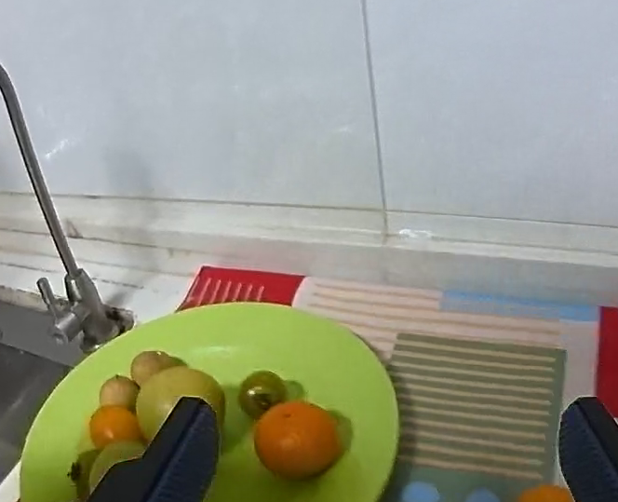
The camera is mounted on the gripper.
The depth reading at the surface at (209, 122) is 40.8 cm.
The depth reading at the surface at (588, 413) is 9.8 cm.
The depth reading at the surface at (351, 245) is 39.8 cm.
